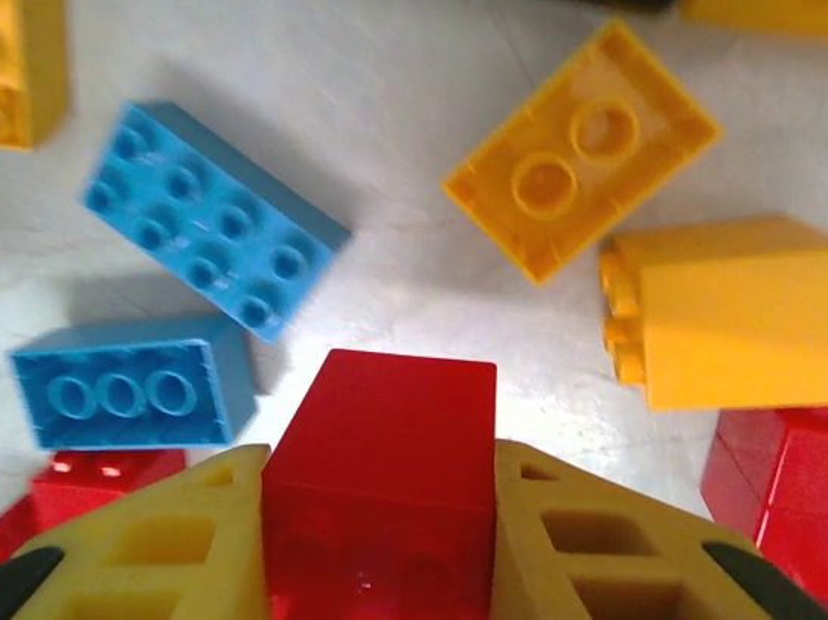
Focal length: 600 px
In pixel coordinates, is x of the red lego at pixel <380, 509> minus x of the long blue brick at pixel <173, 186> positive or negative?
positive
Suppose someone insists the long blue brick at pixel <173, 186> is not farther from the camera than the red lego at pixel <380, 509>. Are they right or wrong?
wrong
Rebuilding this photo as paper cutout layers, should the yellow brick at pixel <735, 314> be placed in front of the red lego at pixel <380, 509>?
no
Which way should the camera turn, right or left, for the long blue brick at pixel <173, 186> to still be visible after whatever is at the centre of the current view has left the frame?
left
If you traced a finger across the picture starting from its left side, would it hit the yellow brick at pixel <735, 314> after the red lego at pixel <380, 509>?
yes
